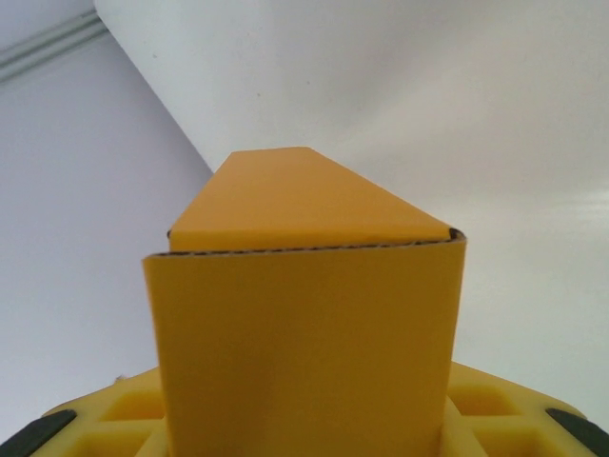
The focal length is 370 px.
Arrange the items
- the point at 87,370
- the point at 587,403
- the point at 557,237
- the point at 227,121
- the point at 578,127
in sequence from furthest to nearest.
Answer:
the point at 87,370, the point at 227,121, the point at 587,403, the point at 557,237, the point at 578,127

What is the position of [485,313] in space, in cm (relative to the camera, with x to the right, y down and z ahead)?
(12.9, 6.2, 26.6)

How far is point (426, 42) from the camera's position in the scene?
167 millimetres

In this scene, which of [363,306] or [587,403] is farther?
[587,403]

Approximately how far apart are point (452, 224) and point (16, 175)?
0.70 meters

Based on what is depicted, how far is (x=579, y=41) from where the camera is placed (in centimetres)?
12.2

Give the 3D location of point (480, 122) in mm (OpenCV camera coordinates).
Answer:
(80, -49, 171)

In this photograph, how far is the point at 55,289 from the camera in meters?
0.64

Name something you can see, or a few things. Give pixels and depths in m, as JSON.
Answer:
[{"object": "paper box", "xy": [304, 286], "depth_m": 0.051}]

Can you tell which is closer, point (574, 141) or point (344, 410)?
point (344, 410)

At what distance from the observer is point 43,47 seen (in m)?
0.62

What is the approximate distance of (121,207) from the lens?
0.67m

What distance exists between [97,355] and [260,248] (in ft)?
2.44

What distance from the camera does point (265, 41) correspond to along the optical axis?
0.27 m

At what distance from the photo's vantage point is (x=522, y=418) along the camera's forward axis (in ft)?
0.21

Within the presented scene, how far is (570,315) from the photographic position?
0.660 feet

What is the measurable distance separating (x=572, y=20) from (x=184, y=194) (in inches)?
26.08

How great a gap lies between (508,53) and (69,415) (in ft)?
0.57
